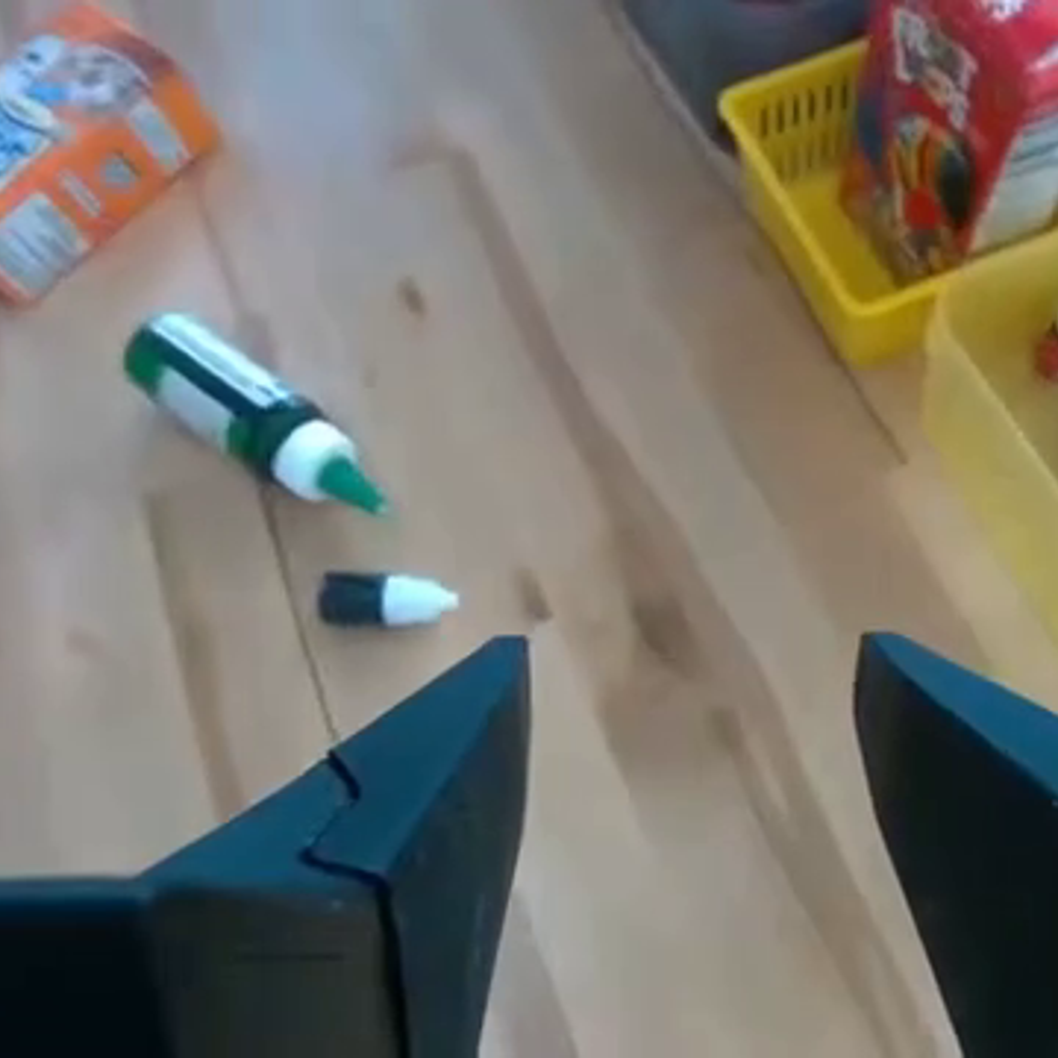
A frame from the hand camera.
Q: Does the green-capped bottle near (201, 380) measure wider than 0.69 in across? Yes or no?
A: Yes.
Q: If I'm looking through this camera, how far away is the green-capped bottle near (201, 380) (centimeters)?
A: Around 34.9 cm.
